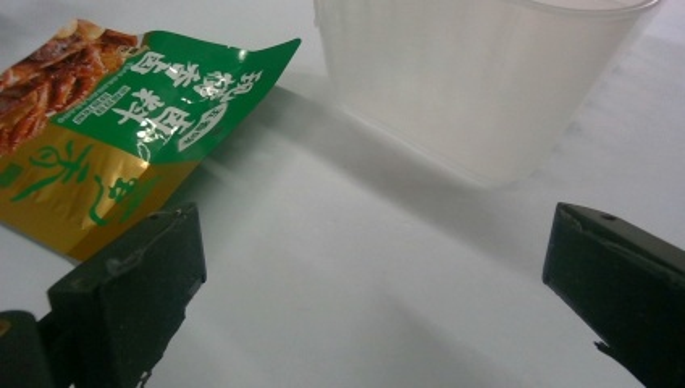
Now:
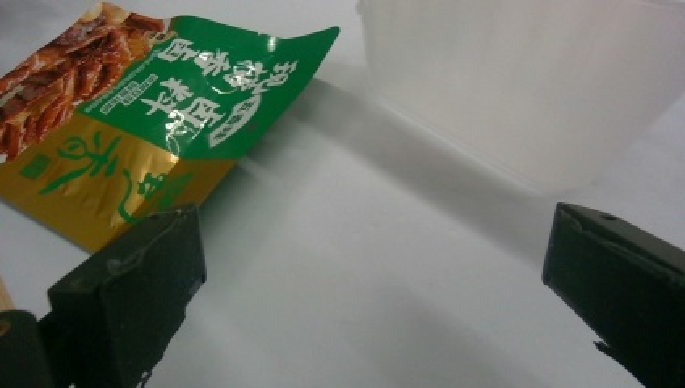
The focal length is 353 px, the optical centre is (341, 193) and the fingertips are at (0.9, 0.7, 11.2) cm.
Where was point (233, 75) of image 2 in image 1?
[203, 85]
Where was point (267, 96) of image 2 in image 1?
[233, 103]
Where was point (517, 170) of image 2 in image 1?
[466, 166]
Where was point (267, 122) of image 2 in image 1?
[231, 126]
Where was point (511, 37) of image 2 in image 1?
[445, 45]
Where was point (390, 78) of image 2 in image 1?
[347, 85]
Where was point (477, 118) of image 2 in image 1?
[426, 119]
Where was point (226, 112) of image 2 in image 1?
[195, 120]
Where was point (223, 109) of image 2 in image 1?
[193, 117]
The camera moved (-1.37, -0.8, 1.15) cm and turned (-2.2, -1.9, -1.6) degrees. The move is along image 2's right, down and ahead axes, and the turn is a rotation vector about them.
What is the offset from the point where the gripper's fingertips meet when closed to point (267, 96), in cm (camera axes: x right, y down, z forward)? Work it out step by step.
Match in image 1: (233, 103)
Lens distortion: small
With the camera's turn undone = (233, 103) rotated by (2.2, 1.9, 1.6) degrees = (247, 87)
Shift in x = 247 - 267 = -20 px
Pixels from centre = 247 - 341 = -94 px
Depth = (focal length * move right - pixels from centre * move ahead) / shift = (353 * (-1.37) - (-94) * 1.15) / (-20) = (-483.61 - (-108.1)) / (-20) = -375.51 / (-20) = 18.8 cm
Right of the camera = (x - centre x) * depth / focal length = (267 - 341) * 18.8 / 353 = -3.9 cm
Down from the camera = (y - centre y) * depth / focal length = (96 - 193) * 18.8 / 353 = -5.2 cm
From the fingertips = (right, down, depth) - fingertips = (-3.9, -5.2, 18.8) - (0.9, 0.7, 11.2) = (-4.8, -5.9, 7.6) cm
If I closed now, would that point be between the fingertips? no
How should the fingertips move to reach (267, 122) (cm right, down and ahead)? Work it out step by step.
Match in image 1: (231, 126)
Lens distortion: small
With the camera's turn undone = (231, 126) rotated by (2.2, 1.9, 1.6) degrees = (245, 110)
Shift in x = 245 - 267 = -22 px
Pixels from centre = 245 - 341 = -96 px
Depth = (focal length * move right - pixels from centre * move ahead) / shift = (353 * (-1.37) - (-96) * 1.15) / (-22) = (-483.61 - (-110.4)) / (-22) = -373.21 / (-22) = 17.0 cm
Right of the camera = (x - centre x) * depth / focal length = (267 - 341) * 17.0 / 353 = -3.6 cm
Down from the camera = (y - centre y) * depth / focal length = (122 - 193) * 17.0 / 353 = -3.4 cm
From the fingertips = (right, down, depth) - fingertips = (-3.6, -3.4, 17.0) - (0.9, 0.7, 11.2) = (-4.5, -4.1, 5.8) cm
If I closed now, would that point be between the fingertips? no
